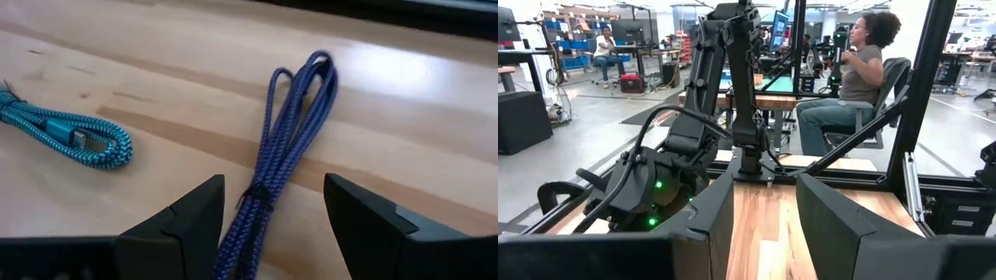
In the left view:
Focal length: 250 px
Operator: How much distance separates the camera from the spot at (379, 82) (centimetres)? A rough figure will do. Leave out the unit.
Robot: 16
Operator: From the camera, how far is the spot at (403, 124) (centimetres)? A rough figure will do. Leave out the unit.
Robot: 14
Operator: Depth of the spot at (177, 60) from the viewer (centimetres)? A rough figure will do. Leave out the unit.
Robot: 18
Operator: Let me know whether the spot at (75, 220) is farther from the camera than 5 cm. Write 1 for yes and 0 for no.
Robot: 1
